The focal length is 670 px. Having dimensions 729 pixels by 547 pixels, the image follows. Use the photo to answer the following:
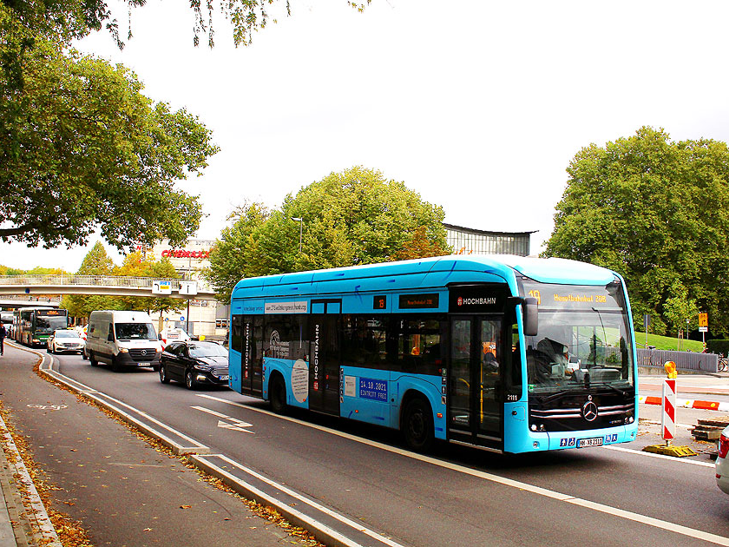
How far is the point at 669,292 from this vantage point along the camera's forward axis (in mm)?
47671

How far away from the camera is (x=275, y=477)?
915 centimetres

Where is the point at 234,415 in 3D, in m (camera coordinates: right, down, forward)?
(-2.98, 3.26, 15.47)

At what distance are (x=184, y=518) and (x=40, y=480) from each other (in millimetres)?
2904

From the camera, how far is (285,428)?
1354 cm

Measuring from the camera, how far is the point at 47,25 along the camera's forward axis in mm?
11637

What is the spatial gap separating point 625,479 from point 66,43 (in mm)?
22816

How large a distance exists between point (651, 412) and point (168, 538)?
577 inches

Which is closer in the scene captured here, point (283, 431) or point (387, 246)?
point (283, 431)

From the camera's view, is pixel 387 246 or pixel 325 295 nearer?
pixel 325 295

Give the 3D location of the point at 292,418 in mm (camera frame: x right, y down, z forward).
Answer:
(-1626, 3241, 15093)

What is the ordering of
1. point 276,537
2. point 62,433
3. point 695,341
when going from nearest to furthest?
point 276,537 → point 62,433 → point 695,341

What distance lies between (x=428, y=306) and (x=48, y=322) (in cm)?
5497

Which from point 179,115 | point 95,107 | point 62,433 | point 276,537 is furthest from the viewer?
point 179,115

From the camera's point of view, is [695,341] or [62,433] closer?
[62,433]

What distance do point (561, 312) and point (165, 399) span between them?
41.0 feet

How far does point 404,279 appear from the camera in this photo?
1166 centimetres

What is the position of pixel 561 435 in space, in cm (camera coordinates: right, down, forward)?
(272, 223, 928)

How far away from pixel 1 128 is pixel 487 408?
11.7 metres

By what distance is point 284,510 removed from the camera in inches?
278

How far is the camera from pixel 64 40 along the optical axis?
2315 centimetres

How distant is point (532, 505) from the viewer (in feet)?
25.4

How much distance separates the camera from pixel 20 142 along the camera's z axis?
19.7 metres
